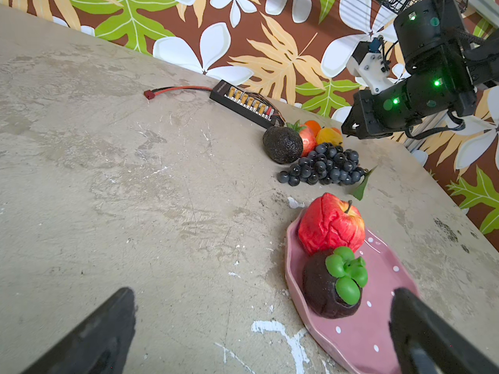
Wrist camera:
Judging sizes from this photo as if everything were the same distance away, would you underestimate or overestimate the size of the dark fruit at x=281, y=139 relative to the red apple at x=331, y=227?

underestimate

A horizontal line sweeps up the photo from the bottom edge. Which of the dark fruit at x=281, y=139 or the red apple does it touch first?

the red apple

If the dark fruit at x=281, y=139 were put where the red apple is and the red apple where the dark fruit at x=281, y=139 is, would the red apple be moving away from the camera?

yes

Placing a thin print of this photo face down on a lightbox and looking down through the paper, which side would the red apple appear on: right or left?

left

Were the red apple exchanged with an item placed at the very middle of the picture, in which direction, right or left, would the item be carried?

right

